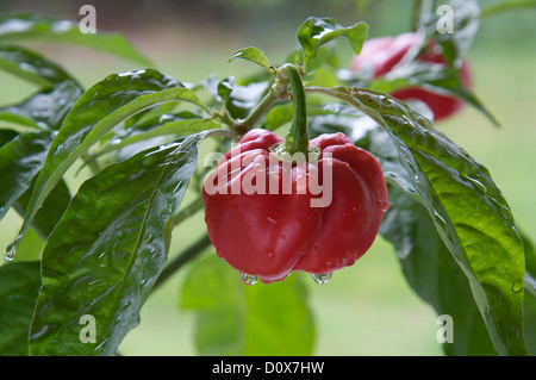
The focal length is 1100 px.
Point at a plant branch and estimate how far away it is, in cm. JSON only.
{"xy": [263, 104], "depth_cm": 30.0}
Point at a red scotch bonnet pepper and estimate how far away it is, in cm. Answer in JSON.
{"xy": [293, 207], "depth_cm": 27.1}
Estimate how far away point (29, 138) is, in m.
0.327
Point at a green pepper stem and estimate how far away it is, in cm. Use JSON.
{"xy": [299, 112], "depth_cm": 27.9}
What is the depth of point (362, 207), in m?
0.274
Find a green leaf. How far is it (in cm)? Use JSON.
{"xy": [459, 211], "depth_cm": 27.2}
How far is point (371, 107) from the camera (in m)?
0.283
